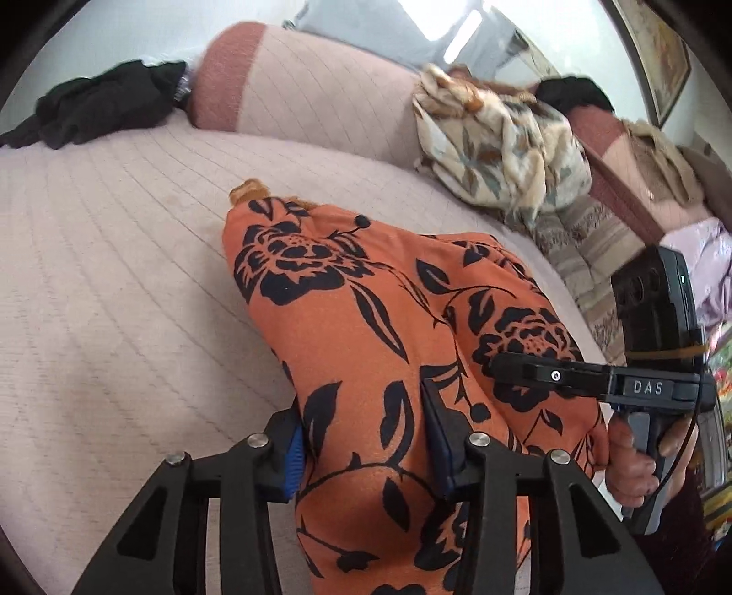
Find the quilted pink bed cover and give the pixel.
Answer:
(115, 284)

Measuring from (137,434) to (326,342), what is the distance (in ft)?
0.398

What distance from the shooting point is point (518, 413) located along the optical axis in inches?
6.18

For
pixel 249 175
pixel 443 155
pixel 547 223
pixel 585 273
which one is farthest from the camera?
pixel 547 223

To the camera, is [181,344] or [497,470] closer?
[497,470]

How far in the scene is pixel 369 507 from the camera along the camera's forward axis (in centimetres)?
8.2

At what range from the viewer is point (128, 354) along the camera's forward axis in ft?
0.415

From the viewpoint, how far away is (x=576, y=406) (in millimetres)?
147

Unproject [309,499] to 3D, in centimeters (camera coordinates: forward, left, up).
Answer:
(8.8, 2.1, -7.0)

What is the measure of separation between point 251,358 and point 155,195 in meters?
0.205

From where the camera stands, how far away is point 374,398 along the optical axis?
102 mm

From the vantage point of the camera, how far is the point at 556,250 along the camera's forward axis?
57.3cm

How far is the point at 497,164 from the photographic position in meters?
0.456

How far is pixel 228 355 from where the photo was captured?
0.528 ft

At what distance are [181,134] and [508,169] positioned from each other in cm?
57.3

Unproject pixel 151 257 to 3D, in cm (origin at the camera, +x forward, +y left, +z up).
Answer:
(17.0, 16.7, 4.4)

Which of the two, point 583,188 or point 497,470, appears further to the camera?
point 583,188

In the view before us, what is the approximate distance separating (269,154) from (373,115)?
0.234m
